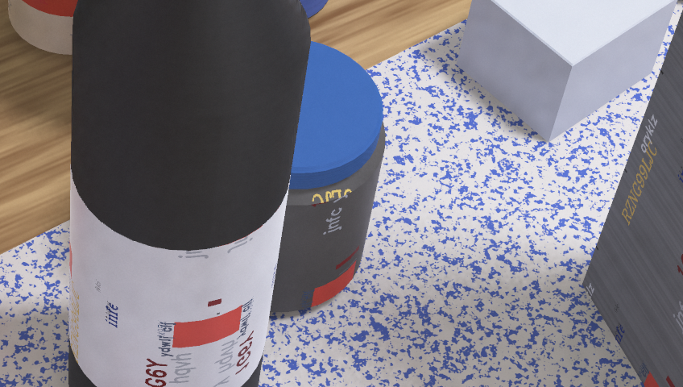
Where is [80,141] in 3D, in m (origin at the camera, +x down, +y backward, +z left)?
(-0.020, -0.703, 0.099)

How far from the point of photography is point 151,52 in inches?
25.59

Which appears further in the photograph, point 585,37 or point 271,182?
point 585,37

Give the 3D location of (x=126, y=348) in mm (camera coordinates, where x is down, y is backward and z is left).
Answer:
(65, -773, 89)

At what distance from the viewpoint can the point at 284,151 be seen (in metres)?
0.707

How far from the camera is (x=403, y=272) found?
3.017ft

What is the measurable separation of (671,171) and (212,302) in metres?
0.217

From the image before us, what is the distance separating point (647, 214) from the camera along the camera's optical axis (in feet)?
2.787

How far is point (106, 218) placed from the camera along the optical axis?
717mm

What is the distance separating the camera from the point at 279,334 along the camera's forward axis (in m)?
0.887

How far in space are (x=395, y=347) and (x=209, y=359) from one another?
13.7 centimetres

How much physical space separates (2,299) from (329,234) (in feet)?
0.529

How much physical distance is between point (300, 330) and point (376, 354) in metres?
0.038

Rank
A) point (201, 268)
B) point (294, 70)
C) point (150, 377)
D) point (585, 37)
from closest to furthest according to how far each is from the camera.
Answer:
point (294, 70) → point (201, 268) → point (150, 377) → point (585, 37)

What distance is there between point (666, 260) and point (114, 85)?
30.1 cm

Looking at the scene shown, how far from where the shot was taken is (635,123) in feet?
3.290

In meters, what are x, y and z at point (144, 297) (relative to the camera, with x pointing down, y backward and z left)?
(0.041, -0.742, 0.079)

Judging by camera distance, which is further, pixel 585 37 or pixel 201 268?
pixel 585 37

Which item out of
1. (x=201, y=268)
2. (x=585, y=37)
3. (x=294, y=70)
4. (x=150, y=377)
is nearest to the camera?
(x=294, y=70)

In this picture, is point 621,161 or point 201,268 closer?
point 201,268

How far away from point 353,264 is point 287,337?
1.86 inches

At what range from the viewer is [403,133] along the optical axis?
0.978m

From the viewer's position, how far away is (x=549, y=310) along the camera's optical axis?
0.915m
